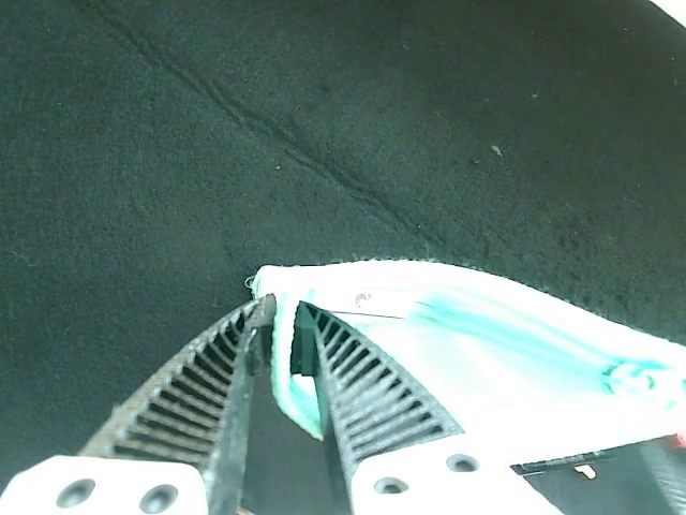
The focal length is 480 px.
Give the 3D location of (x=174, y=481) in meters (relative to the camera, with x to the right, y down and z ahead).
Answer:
(-0.025, 0.033, 0.073)

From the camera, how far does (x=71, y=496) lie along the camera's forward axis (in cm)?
7.3

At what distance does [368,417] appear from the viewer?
0.10m

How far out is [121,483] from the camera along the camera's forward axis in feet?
0.24

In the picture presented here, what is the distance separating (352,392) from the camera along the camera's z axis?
0.10 metres

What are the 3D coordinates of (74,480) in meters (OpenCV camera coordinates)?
(-0.041, 0.034, 0.073)

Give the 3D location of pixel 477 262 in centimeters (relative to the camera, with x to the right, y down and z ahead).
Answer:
(7.6, 0.3, 27.3)

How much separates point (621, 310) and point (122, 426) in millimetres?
247

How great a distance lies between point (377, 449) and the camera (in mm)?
89

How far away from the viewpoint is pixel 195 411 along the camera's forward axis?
96 mm

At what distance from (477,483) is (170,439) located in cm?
5.3

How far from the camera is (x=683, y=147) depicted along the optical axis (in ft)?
0.81

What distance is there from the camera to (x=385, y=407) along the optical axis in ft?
0.32

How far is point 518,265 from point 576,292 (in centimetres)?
3.2

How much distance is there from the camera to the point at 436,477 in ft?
0.25
